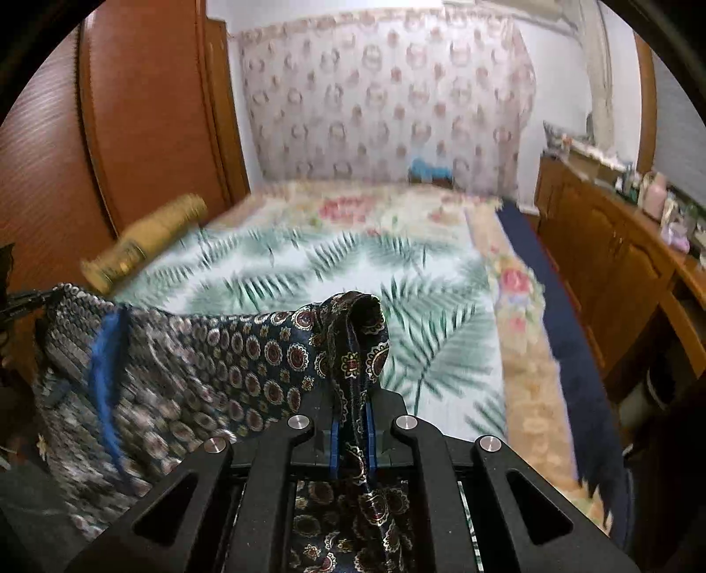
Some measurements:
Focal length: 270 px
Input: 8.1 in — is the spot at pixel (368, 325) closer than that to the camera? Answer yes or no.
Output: Yes.
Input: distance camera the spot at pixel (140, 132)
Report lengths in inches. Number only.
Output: 27.1
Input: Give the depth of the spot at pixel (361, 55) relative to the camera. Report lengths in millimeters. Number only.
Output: 1472
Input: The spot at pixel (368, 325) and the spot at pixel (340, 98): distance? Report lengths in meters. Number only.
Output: 2.214
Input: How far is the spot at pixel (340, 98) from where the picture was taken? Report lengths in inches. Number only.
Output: 68.1
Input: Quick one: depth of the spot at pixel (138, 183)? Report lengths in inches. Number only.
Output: 29.9
